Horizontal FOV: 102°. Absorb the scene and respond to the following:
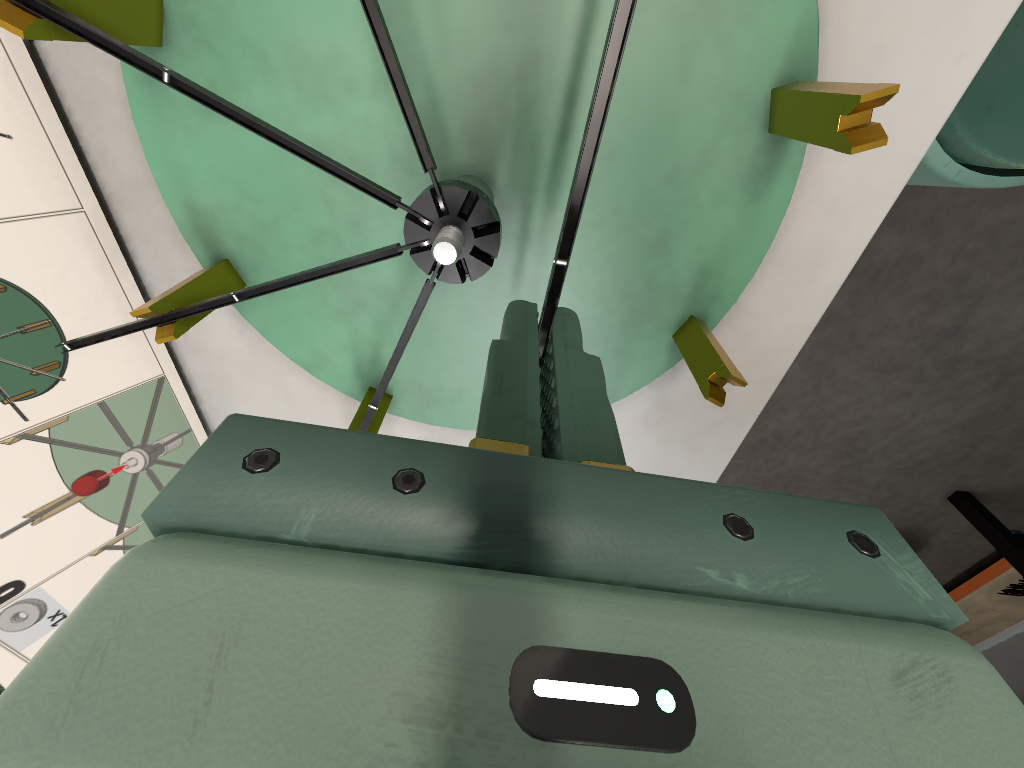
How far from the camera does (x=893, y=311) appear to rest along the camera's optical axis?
1.089m

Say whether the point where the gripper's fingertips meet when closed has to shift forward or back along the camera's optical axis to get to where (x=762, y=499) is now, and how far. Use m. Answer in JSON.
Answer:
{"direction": "back", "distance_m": 0.082}

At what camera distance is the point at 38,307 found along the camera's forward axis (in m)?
0.204

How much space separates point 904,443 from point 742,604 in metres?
1.837

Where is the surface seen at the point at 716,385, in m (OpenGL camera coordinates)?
(0.096, -0.001, -0.195)

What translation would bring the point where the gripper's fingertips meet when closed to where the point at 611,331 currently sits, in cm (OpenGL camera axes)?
(4.7, 0.9, -8.5)

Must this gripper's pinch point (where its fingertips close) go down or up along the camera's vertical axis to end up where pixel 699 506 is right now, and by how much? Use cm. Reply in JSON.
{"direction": "down", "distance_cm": 4.0}

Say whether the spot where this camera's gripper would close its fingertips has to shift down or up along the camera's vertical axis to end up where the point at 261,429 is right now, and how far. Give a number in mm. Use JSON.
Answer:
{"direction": "down", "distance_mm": 27}

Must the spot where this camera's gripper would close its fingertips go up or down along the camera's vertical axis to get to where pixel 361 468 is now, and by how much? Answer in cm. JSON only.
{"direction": "down", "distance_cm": 3.3}

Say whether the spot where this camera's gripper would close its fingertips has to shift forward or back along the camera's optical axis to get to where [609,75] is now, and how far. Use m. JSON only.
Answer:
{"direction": "back", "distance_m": 0.057}

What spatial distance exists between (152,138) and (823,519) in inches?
10.85

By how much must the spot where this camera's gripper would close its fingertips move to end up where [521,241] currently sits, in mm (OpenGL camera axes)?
(-5, 51, -56)

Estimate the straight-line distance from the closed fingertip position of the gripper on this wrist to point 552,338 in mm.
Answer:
25

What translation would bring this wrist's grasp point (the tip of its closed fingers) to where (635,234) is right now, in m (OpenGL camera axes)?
(0.051, 0.053, -0.052)

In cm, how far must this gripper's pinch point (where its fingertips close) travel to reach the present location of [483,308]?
8.6

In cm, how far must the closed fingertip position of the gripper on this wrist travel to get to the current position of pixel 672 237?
10.1

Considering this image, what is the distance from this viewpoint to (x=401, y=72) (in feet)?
0.417

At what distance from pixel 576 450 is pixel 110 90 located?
25.7 cm

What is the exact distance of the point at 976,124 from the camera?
0.371 meters

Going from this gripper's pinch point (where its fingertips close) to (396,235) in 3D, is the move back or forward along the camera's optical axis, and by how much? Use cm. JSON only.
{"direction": "forward", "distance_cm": 5.6}
